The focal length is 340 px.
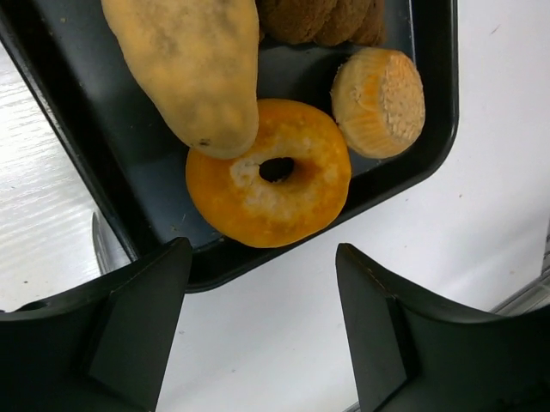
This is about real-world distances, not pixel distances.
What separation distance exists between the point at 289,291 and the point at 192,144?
0.16 metres

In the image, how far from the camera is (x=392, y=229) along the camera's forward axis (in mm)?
288

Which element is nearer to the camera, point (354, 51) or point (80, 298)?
point (80, 298)

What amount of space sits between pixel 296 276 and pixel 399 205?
10.5cm

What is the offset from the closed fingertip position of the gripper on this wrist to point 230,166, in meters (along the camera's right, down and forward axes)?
(-0.016, -0.038, 0.020)

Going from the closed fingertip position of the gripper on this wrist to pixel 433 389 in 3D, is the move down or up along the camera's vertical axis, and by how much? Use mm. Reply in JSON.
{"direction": "down", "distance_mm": 17}

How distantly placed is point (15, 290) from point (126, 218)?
0.244 feet

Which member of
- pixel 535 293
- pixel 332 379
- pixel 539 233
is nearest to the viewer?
pixel 332 379

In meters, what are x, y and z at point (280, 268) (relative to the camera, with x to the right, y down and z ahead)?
(0.004, 0.044, 0.251)

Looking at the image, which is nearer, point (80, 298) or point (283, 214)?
point (80, 298)

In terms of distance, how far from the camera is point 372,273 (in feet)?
0.34

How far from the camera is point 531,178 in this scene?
0.35m

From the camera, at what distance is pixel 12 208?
168 millimetres

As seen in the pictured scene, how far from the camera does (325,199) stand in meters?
0.20

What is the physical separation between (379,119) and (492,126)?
0.583ft

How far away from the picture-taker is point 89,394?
74 millimetres

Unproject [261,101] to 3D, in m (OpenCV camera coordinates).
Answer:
(-0.007, -0.056, 0.176)

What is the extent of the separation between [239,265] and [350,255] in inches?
4.07

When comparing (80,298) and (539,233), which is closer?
(80,298)

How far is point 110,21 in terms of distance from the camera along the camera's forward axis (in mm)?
129

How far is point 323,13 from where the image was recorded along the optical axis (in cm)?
15.8

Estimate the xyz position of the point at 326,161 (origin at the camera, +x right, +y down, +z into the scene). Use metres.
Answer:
(0.030, -0.027, 0.195)

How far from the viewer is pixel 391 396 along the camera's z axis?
7.8cm

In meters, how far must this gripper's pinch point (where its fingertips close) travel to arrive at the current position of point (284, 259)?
0.10

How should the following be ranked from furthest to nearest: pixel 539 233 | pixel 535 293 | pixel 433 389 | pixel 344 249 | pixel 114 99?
pixel 535 293 → pixel 539 233 → pixel 114 99 → pixel 344 249 → pixel 433 389

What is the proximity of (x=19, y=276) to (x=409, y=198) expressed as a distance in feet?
0.90

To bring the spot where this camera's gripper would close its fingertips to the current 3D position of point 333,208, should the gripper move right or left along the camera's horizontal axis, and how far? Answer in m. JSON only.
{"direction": "right", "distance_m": 0.041}
